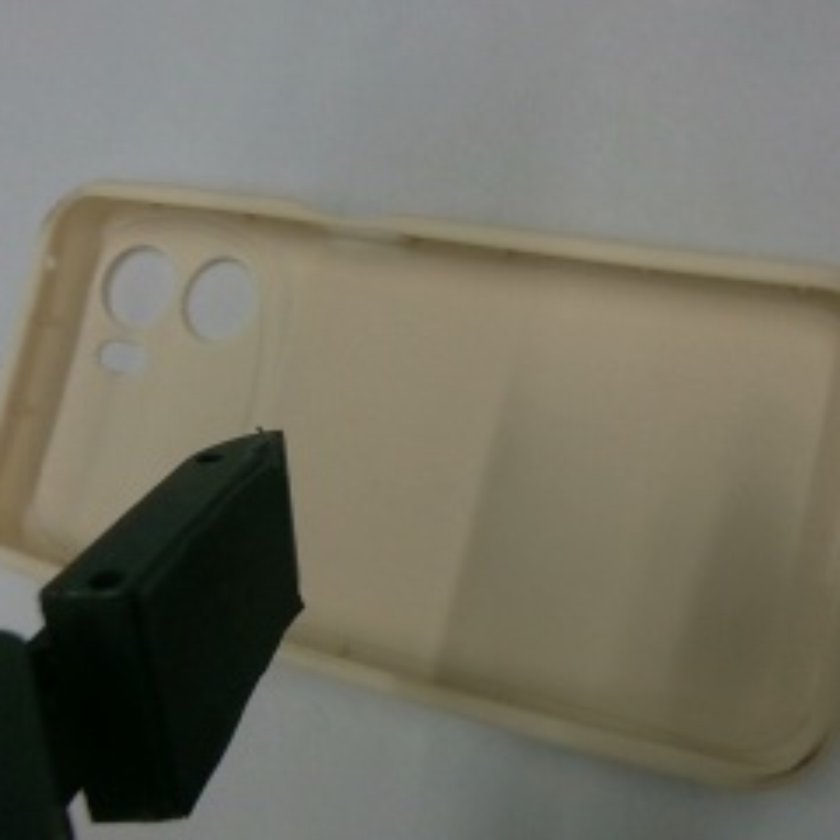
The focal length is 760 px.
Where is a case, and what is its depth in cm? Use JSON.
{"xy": [446, 481], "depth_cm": 14.0}
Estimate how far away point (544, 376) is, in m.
0.138
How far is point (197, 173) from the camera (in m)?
0.167
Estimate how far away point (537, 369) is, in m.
0.139
